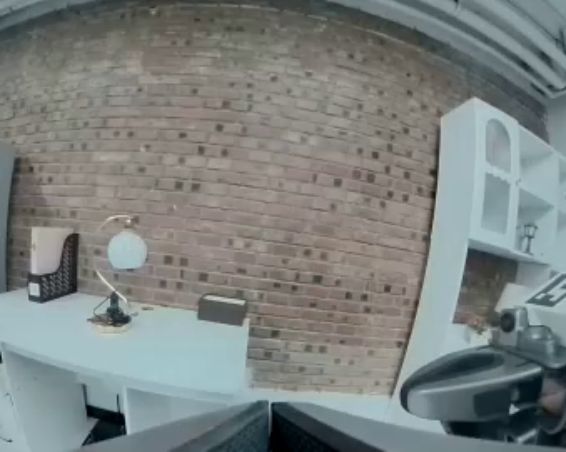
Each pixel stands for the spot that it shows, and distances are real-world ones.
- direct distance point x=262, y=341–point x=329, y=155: 94 cm.
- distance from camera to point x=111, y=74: 111 cm.
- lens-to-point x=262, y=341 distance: 112 cm.
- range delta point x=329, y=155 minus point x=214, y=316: 22 cm.
